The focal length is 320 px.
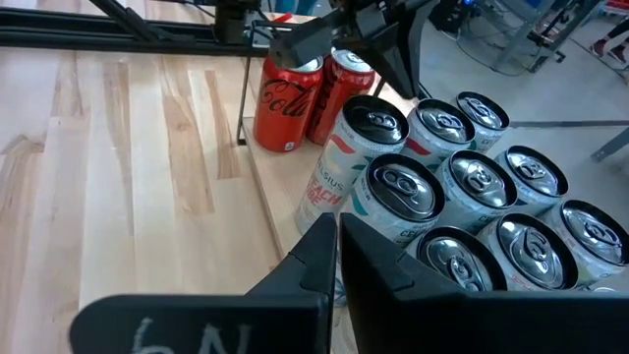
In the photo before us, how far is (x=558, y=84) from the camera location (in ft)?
10.447

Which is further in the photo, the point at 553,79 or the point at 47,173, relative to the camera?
the point at 553,79

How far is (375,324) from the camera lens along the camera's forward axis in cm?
6.7

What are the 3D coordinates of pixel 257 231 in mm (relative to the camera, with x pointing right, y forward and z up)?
(-64, 381, -66)

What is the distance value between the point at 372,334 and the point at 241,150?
1.331 ft

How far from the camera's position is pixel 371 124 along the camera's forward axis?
239 mm

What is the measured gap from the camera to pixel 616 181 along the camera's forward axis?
2317 millimetres

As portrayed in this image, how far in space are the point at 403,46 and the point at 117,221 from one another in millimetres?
335

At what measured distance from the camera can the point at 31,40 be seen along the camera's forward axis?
474 mm

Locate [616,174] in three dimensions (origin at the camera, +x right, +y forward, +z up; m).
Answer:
(2.298, 2.379, 0.010)

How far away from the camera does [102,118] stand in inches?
16.76

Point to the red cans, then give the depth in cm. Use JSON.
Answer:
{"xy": [290, 98], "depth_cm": 33.1}

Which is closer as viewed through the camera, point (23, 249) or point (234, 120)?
point (23, 249)

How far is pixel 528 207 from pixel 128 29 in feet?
1.906

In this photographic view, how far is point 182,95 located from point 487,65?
3.177 meters

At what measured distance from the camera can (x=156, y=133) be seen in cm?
43.4

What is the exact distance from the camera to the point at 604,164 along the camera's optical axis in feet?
7.948

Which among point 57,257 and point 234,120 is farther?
point 234,120
